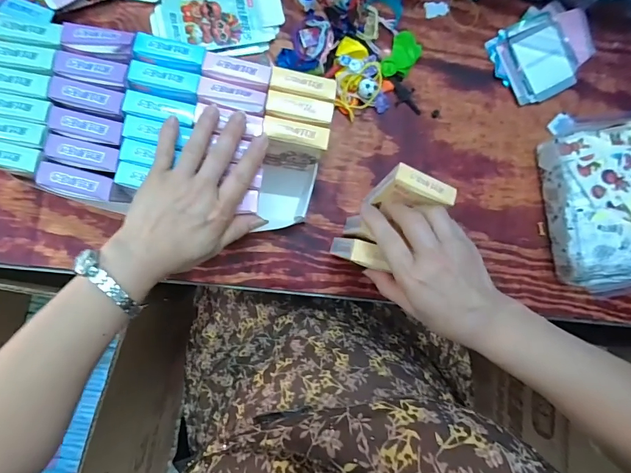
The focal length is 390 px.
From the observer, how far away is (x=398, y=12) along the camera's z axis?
0.506m

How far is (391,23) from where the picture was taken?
1.661ft

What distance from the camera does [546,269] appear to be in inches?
20.90

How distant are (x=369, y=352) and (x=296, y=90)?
0.282m

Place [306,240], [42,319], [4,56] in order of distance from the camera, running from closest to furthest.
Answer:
[42,319] < [4,56] < [306,240]

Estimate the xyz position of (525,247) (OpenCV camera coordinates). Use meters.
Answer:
(0.274, 0.015, 0.536)

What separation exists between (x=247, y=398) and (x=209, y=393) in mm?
93

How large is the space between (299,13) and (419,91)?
18.0cm

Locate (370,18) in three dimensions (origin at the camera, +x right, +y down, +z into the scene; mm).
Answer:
(68, -273, 494)

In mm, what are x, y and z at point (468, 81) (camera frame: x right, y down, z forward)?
(198, -203, 528)

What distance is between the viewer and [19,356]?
0.259 m

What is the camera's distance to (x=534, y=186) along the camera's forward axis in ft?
1.751

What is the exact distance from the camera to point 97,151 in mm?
344

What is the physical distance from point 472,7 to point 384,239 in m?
0.383

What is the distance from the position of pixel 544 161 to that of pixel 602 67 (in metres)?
0.182

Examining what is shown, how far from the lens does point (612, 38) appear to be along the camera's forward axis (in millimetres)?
584

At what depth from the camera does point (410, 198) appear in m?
0.406

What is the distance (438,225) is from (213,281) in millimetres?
256

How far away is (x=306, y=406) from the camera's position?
14.39 inches

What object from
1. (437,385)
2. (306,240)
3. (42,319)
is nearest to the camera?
(42,319)

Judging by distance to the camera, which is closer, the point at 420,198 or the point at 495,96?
the point at 420,198

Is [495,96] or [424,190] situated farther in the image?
[495,96]

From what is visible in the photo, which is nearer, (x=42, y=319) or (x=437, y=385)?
(x=42, y=319)
